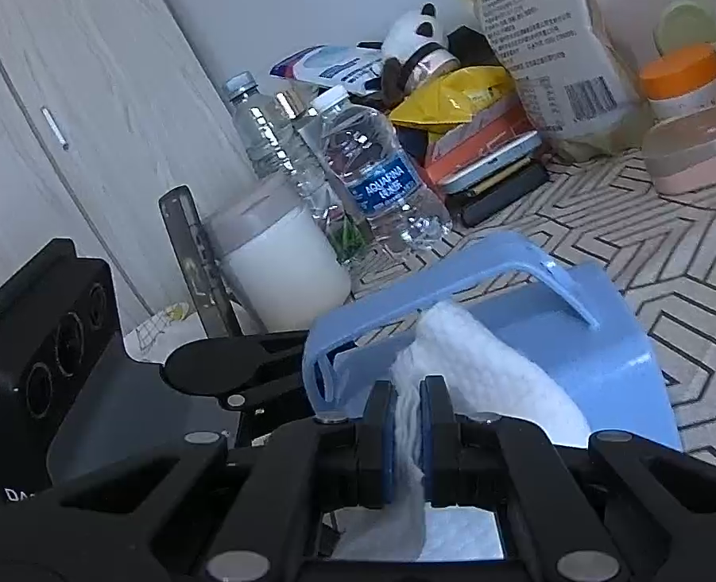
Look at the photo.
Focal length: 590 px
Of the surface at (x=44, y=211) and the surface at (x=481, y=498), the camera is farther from the surface at (x=44, y=211).
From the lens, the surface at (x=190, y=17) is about 103 cm away.
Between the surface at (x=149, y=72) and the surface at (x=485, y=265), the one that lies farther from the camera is the surface at (x=149, y=72).
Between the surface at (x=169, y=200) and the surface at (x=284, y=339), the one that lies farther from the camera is the surface at (x=169, y=200).
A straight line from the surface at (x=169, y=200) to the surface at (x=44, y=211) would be 66 cm long.
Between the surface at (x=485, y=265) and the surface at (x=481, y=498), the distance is 9 cm.
